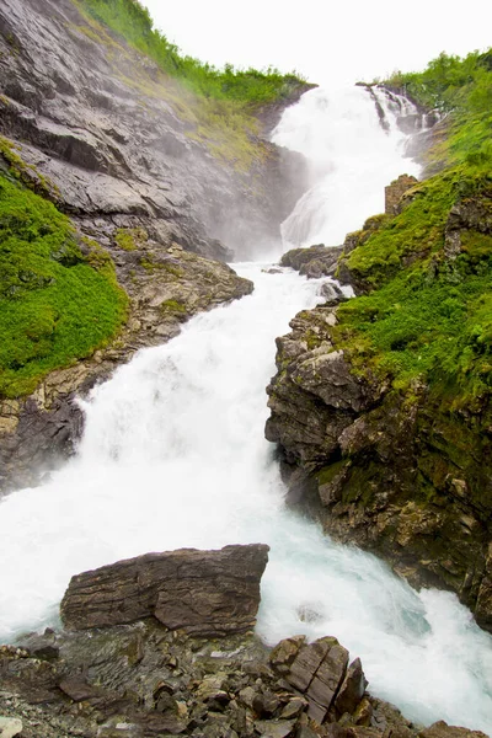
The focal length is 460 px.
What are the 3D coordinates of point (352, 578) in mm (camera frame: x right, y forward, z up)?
(2565, 11156, -5056)

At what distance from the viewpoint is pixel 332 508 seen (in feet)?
42.3

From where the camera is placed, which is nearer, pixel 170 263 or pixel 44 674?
pixel 44 674

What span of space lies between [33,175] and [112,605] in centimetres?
2416

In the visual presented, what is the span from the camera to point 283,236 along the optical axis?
43.9 m

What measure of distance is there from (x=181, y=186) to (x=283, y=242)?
1092 centimetres

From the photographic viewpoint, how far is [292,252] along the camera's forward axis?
32.2 metres

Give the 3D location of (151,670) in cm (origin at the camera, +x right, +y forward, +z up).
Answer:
(-173, 850, -555)

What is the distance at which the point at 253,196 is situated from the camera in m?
45.2

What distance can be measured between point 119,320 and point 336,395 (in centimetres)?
1280

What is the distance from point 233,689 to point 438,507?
6.23 meters

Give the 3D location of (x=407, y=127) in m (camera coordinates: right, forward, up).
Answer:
(17.91, 51.25, 26.77)

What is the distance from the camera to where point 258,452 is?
16594 mm

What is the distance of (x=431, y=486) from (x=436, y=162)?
3367cm

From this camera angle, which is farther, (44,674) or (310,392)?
(310,392)

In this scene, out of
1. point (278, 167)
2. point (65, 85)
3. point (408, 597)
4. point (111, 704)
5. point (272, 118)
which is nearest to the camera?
point (111, 704)

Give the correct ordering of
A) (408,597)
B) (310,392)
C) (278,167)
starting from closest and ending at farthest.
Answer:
(408,597), (310,392), (278,167)

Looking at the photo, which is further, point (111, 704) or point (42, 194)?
point (42, 194)

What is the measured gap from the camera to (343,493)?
12.8m

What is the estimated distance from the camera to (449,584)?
10.7m

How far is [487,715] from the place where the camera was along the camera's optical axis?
26.8 ft

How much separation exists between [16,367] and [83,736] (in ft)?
46.5

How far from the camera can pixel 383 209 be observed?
36.9 metres
